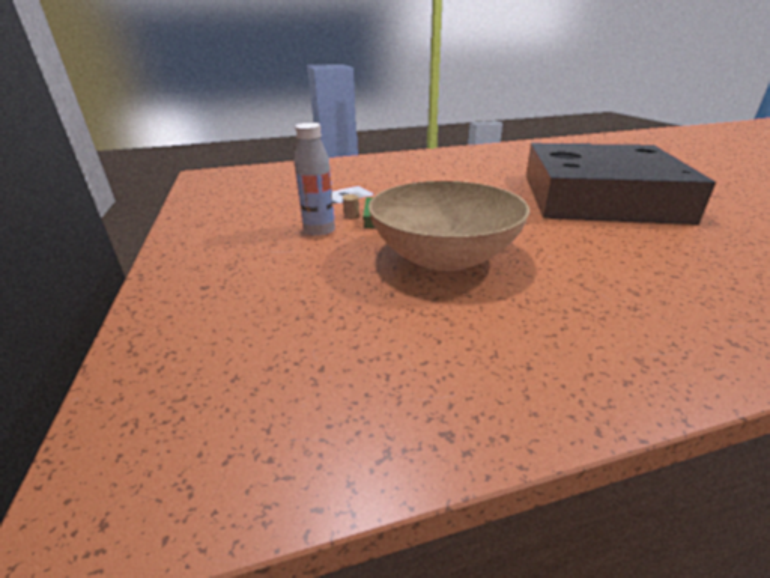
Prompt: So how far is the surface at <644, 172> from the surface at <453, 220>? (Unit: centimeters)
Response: Approximately 28.1 centimeters

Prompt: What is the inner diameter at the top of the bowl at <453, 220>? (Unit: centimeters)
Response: Approximately 17.4 centimeters

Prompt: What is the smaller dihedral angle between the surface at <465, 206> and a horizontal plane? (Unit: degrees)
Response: Approximately 56 degrees

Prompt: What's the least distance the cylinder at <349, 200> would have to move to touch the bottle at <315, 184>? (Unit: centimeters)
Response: Approximately 2.7 centimeters

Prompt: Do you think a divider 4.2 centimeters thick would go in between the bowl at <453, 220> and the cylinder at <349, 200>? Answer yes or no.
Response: Yes

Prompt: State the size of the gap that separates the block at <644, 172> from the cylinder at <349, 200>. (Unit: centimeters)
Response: Approximately 26.7 centimeters

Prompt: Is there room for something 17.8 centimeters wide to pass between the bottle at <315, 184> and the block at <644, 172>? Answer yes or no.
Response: Yes

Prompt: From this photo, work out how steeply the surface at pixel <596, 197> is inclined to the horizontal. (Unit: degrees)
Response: Approximately 90 degrees

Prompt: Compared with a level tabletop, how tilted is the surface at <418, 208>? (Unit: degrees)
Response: Approximately 54 degrees

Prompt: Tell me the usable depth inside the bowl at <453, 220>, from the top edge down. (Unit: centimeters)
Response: Approximately 6.3 centimeters

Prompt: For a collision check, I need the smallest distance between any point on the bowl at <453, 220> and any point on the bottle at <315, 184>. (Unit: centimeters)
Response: Approximately 7.6 centimeters

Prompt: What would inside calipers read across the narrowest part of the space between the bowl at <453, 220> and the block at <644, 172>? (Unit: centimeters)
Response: Approximately 10.1 centimeters

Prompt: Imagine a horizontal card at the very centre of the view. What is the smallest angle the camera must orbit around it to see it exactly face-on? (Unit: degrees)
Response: Approximately 58 degrees

